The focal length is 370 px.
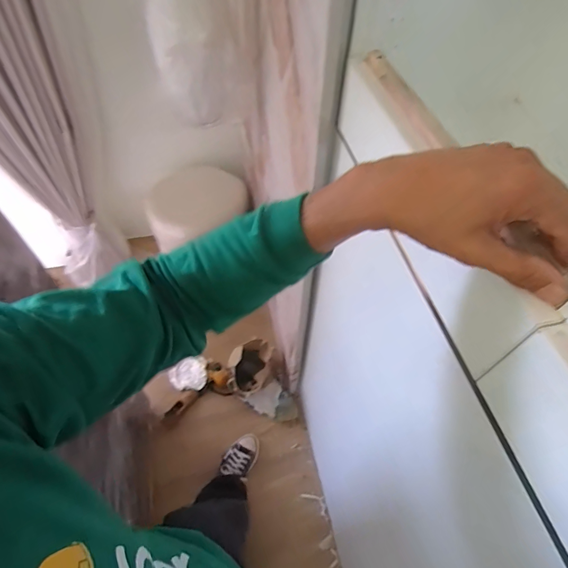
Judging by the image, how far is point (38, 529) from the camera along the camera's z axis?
210 millimetres

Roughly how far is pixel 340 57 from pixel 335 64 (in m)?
0.014

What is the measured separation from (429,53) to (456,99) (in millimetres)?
113

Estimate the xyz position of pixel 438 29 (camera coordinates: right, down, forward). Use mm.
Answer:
(211, -348, 501)

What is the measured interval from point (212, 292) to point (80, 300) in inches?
4.28

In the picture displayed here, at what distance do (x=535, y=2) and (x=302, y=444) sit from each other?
4.522 ft

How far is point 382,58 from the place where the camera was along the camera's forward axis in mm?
483

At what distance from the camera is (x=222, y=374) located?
1492mm

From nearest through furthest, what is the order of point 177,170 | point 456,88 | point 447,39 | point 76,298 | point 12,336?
1. point 12,336
2. point 76,298
3. point 447,39
4. point 456,88
5. point 177,170

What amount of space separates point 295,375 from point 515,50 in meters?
1.154

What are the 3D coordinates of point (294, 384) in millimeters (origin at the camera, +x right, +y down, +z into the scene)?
(44, 404, 1470)

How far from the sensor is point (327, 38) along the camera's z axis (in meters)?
0.507

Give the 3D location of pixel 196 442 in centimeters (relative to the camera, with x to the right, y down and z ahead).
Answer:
(-33.1, 60.0, 139.2)

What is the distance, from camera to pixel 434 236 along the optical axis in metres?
0.265

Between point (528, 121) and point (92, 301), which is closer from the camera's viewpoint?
point (92, 301)

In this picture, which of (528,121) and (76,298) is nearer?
(76,298)

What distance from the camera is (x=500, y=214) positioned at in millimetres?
242

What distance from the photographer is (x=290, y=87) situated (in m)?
0.689

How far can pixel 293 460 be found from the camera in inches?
54.25

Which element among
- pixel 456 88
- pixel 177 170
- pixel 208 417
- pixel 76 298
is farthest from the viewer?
pixel 177 170

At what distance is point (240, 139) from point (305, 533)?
4.945ft

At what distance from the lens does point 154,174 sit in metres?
1.668

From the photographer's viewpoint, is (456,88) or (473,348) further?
(456,88)
